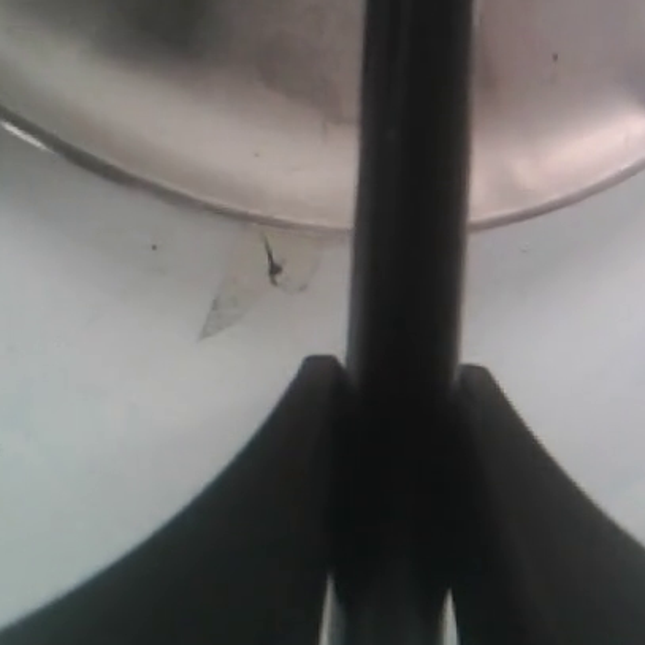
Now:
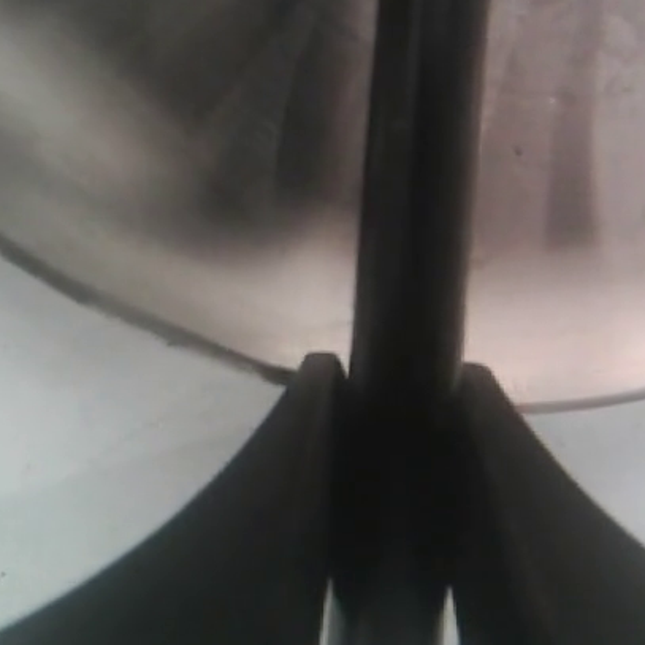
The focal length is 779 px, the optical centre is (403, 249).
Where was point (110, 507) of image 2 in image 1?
[81, 377]
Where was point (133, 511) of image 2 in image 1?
[103, 379]
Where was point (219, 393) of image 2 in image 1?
[161, 264]
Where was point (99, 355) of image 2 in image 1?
[53, 235]
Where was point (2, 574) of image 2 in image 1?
out of view
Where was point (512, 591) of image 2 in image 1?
on the gripper
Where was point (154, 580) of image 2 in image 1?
on the gripper
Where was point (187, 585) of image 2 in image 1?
on the gripper
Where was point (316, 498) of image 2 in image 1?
on the gripper
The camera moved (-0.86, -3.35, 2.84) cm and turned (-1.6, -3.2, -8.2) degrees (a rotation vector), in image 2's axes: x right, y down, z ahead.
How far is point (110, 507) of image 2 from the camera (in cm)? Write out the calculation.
Same point in image 1: (81, 377)
Lens distortion: small
With the camera's turn undone = (81, 377) rotated by (1.6, 3.2, 8.2) degrees = (119, 309)
Disparity in y = 309 − 507 = -198 px
Pixels from centre = 309 − 249 = 60 px
Depth = (focal length × move down − pixels from centre × move ahead) ÷ disparity = (779 × (-3.35) − 60 × 2.84) ÷ (-198) = (-2609.65 − 170.4) ÷ (-198) = -2780.05 ÷ (-198) = 14.0 cm
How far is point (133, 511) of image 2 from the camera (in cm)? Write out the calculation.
Same point in image 1: (103, 379)
Lens distortion: small
With the camera's turn undone = (103, 379) rotated by (1.6, 3.2, 8.2) degrees = (139, 314)
Disparity in y = 314 − 511 = -197 px
Pixels from centre = 314 − 249 = 65 px
Depth = (focal length × move down − pixels from centre × move ahead) ÷ disparity = (779 × (-3.35) − 65 × 2.84) ÷ (-197) = (-2609.65 − 184.6) ÷ (-197) = -2794.25 ÷ (-197) = 14.2 cm
